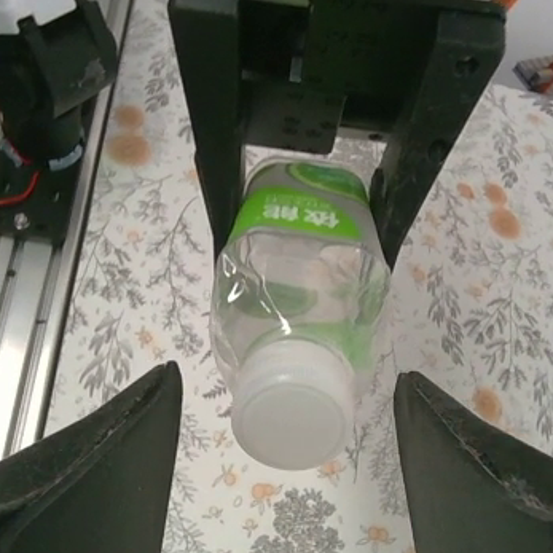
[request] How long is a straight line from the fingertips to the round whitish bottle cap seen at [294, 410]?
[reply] Around 0.6 in to the round whitish bottle cap seen at [294, 410].
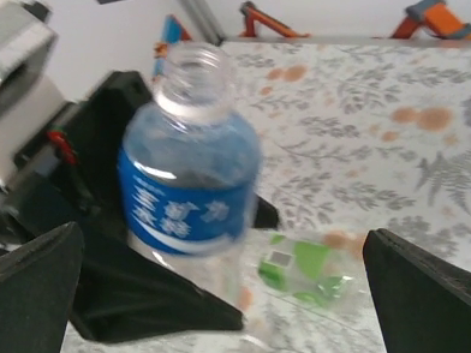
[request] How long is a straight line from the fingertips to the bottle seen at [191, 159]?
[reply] Around 2.0 in to the bottle seen at [191, 159].
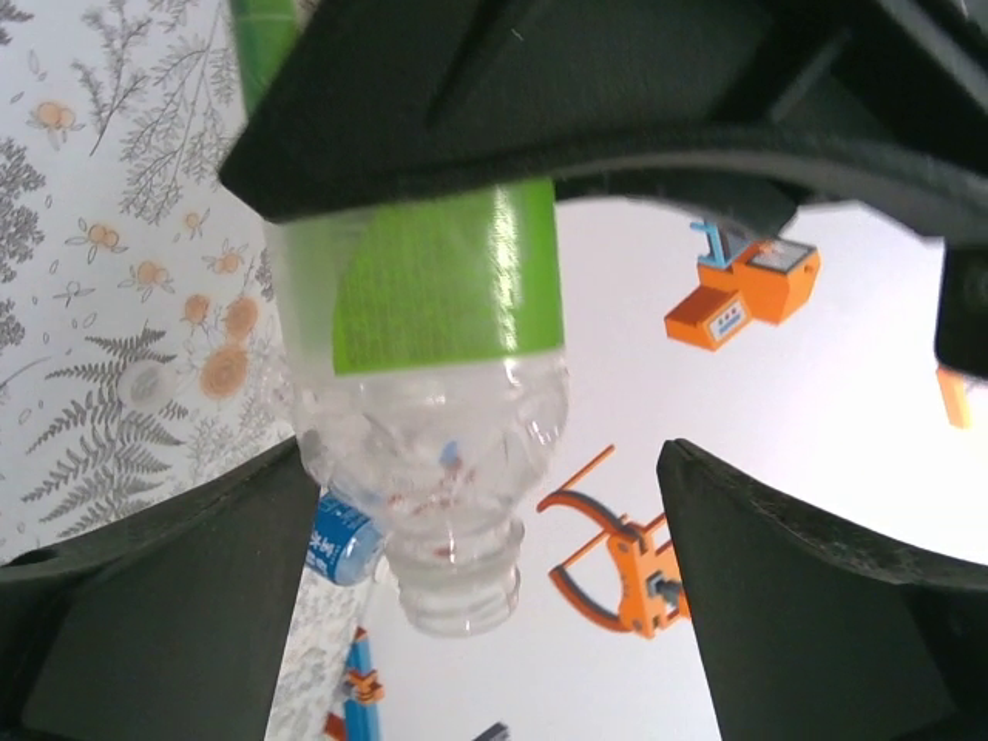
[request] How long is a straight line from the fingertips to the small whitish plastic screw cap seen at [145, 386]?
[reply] Around 12.5 in to the small whitish plastic screw cap seen at [145, 386].
